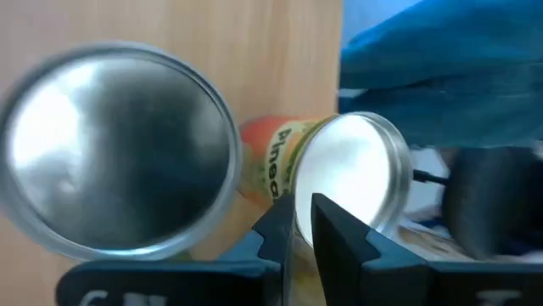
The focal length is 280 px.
between the larger bright lid at pixel 114,153 and the point at 47,270 which is further from camera -> point at 47,270
Give me the range from the camera to the point at 428,142. Give it in cm. -> 72.7
Give the depth of the point at 95,52 relative to the camera. Give it in cm. -> 7.9
